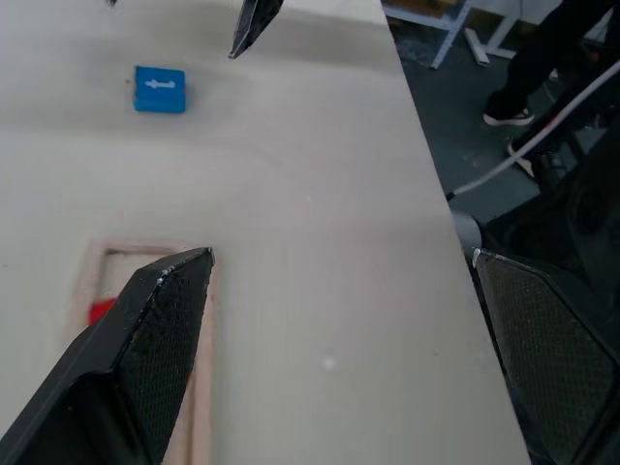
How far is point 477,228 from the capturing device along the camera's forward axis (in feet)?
1.338

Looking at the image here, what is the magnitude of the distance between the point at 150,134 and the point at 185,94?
0.134 ft

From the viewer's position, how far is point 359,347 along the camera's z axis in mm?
191

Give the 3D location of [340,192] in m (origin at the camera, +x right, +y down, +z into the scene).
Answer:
(0.019, -0.027, 0.243)

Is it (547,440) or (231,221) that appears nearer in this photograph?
(547,440)

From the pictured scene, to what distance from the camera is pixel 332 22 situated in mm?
348

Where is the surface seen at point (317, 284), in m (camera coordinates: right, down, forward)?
(0.004, 0.027, 0.204)

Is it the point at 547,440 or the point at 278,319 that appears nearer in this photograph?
the point at 547,440

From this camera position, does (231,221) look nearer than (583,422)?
No

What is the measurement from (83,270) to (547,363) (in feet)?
0.600

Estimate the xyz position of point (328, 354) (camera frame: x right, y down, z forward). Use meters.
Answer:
(0.009, 0.058, 0.186)

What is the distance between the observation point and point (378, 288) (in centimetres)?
21.2

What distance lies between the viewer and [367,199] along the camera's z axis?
246mm

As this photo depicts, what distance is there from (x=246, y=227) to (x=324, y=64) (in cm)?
17.2

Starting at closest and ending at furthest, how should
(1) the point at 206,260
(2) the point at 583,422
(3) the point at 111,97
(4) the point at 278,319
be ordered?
(2) the point at 583,422, (1) the point at 206,260, (4) the point at 278,319, (3) the point at 111,97

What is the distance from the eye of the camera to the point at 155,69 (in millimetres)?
242

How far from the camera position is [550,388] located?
0.071 metres

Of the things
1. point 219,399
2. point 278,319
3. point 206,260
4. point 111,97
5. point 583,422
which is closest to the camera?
point 583,422

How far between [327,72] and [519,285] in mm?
265

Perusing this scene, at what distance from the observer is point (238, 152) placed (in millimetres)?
238

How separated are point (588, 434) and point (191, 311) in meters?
0.078

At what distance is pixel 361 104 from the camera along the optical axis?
0.971 ft

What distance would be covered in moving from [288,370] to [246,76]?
0.681 feet
